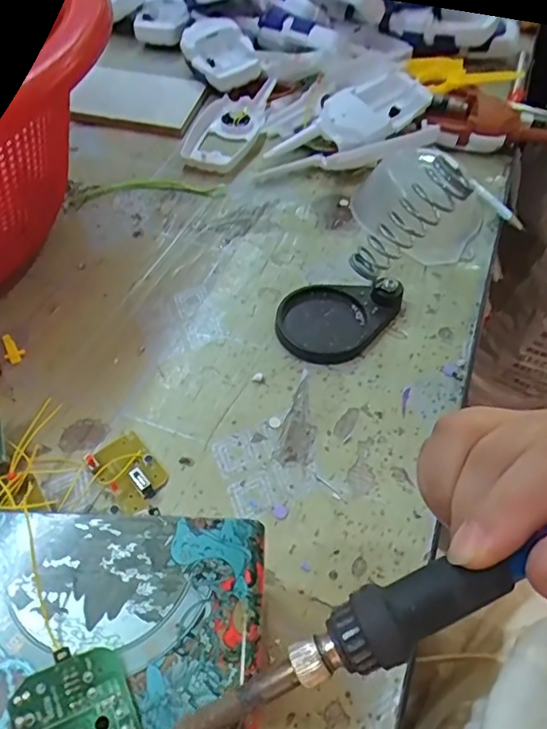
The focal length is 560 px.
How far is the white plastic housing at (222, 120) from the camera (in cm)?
54.3
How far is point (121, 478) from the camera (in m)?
0.32
